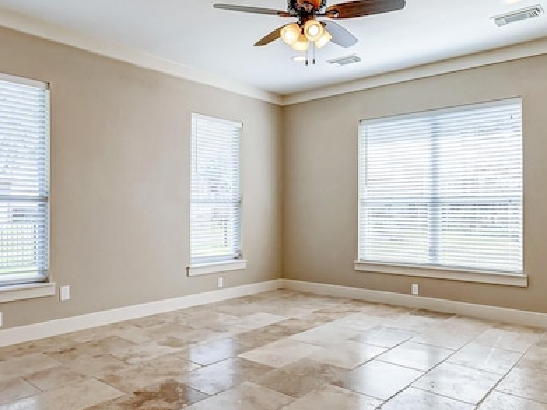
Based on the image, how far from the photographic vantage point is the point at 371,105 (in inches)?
233

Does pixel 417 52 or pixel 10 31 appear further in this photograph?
pixel 417 52

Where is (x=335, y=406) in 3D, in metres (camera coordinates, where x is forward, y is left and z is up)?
(2.73, -0.38, -1.25)

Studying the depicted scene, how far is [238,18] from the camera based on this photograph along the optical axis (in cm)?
396

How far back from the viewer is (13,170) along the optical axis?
3.96m

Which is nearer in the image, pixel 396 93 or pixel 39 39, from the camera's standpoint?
pixel 39 39

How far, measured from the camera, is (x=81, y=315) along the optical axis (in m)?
4.39

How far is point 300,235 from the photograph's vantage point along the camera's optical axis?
6.64 metres

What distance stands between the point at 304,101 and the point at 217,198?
2.00 metres

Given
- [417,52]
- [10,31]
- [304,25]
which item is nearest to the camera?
[304,25]

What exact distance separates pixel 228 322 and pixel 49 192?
2221mm

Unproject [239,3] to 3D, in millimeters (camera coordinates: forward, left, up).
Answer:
(3712, 283, 1681)

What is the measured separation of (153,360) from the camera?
3.51 m

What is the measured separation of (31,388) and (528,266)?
469 centimetres

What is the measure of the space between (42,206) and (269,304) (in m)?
2.90

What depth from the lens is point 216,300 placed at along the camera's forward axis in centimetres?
575

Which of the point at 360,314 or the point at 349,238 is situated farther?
the point at 349,238

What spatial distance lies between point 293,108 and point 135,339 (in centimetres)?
413

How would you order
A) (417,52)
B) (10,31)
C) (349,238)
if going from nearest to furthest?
(10,31) < (417,52) < (349,238)

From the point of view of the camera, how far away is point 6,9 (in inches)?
149

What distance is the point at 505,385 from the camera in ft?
10.1

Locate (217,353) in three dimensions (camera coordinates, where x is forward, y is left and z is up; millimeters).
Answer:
(3710, 475, -1255)

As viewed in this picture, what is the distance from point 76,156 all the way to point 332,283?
3.75 m
